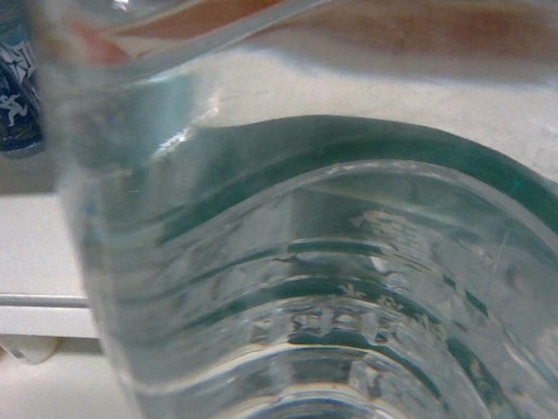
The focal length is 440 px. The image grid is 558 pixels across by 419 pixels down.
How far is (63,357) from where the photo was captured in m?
0.666

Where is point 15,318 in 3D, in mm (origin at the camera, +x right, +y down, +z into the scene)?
(-210, 88, 358)

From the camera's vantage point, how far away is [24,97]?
18.69 inches

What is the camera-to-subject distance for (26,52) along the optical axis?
446 mm

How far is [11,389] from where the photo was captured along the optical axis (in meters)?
0.639

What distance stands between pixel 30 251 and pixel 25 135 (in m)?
0.177

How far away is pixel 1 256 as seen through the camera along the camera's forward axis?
0.397m

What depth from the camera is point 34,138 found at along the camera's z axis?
0.505 m

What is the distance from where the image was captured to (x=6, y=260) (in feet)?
1.280

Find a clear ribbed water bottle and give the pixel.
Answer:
(338,279)

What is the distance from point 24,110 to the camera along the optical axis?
19.14 inches

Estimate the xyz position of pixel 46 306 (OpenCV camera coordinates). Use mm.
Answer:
(-180, 76, 346)
